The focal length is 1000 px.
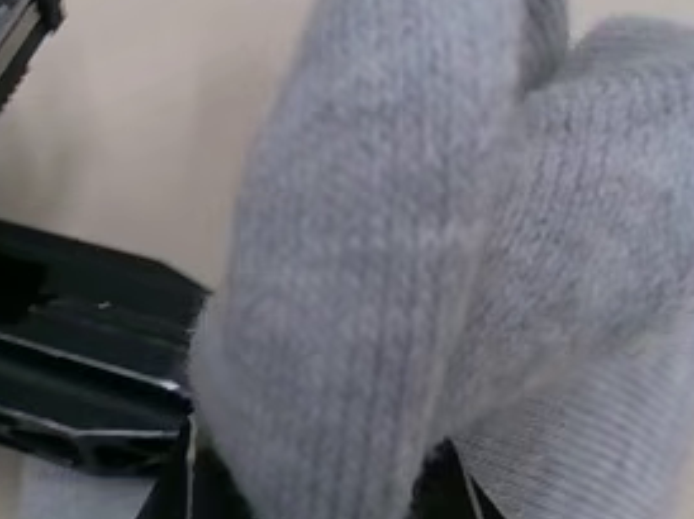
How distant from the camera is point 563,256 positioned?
74 mm

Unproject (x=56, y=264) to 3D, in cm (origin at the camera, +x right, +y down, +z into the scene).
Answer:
(-4.2, 0.1, 14.2)

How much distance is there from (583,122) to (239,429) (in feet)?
0.110

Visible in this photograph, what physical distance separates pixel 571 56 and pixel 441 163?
0.031 m

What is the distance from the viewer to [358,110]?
62 mm

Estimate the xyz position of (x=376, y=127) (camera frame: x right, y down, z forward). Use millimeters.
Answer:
(2, -8, 61)

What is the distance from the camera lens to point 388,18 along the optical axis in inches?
2.46

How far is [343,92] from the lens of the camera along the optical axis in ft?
0.205

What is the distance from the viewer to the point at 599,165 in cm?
7.4

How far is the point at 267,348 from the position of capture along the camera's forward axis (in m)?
0.064

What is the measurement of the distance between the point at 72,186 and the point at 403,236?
157 mm

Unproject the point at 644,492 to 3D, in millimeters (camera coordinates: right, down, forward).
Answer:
(32, 26, 112)

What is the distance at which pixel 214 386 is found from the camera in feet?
0.220

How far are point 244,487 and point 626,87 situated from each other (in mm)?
40

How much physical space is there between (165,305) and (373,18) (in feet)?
0.270

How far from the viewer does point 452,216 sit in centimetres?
6.1

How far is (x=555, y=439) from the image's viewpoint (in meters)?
0.103
